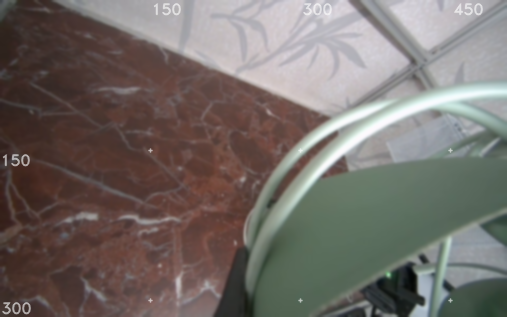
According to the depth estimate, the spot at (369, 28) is 58 cm from the camera.
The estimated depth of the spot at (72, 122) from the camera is 36 cm.
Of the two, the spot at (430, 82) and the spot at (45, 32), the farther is the spot at (430, 82).
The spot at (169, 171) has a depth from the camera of 42 cm.
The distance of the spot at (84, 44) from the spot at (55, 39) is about 5 cm.
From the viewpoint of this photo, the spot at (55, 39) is 40 cm away.
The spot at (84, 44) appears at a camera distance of 43 cm.
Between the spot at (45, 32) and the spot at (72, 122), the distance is 22 cm.
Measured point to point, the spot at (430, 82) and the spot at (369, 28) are 31 cm apart.
